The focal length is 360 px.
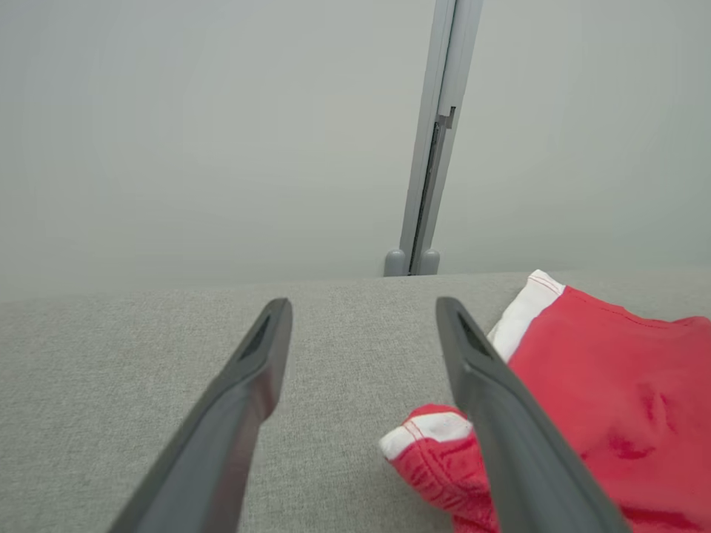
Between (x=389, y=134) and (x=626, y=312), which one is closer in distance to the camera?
(x=626, y=312)

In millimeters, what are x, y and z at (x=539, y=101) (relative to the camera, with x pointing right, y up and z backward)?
(315, 283, -615)

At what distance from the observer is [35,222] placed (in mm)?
585

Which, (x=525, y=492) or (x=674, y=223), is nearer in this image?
(x=525, y=492)

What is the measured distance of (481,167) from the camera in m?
0.663

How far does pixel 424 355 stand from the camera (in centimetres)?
26.7

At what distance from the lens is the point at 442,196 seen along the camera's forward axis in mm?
682

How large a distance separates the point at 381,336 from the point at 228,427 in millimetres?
227

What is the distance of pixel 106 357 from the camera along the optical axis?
25.6cm

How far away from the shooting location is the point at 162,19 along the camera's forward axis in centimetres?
48.2

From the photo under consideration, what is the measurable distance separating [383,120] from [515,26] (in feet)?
0.797

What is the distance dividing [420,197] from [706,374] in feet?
1.704

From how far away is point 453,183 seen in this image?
672mm

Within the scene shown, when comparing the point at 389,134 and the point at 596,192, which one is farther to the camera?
the point at 596,192

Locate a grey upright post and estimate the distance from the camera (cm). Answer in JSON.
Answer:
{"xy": [429, 147], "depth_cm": 63.4}

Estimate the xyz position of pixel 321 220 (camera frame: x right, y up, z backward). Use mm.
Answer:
(-62, 83, -666)

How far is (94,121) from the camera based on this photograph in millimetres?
527

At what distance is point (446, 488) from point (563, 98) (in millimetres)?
697
